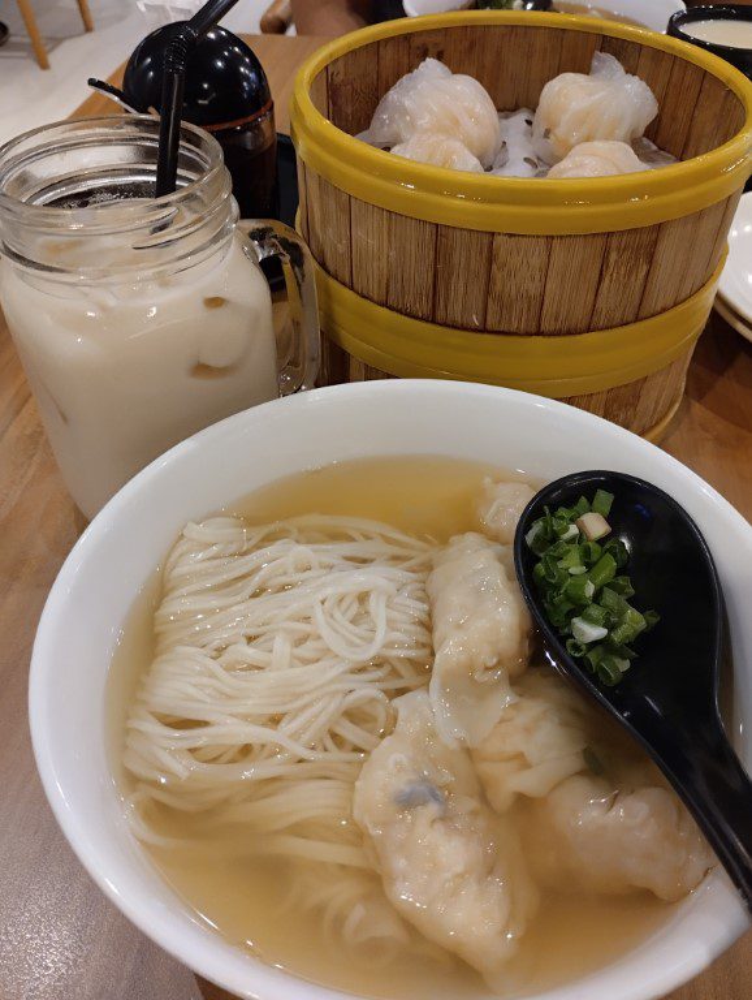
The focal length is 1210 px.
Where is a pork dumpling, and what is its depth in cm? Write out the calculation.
Location: (441, 844)
Endpoints: (394, 703), (498, 969)
Size in the image = sqrt((498 - 394)^2 + (969 - 703)^2) = 286 px
Physical size ≈ 7.2 cm
Distance = focal length * physical size / size in the image = 1210 * 7.2 / 286 = 30.5 cm
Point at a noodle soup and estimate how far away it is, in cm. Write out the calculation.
Location: (323, 719)
Endpoints: (188, 531), (541, 985)
Size in the image = sqrt((541 - 188)^2 + (985 - 531)^2) = 575 px
Physical size ≈ 15.8 cm
Distance = focal length * physical size / size in the image = 1210 * 15.8 / 575 = 33.2 cm
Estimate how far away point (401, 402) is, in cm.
36.6
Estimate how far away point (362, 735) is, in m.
0.336
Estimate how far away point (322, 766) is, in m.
0.329
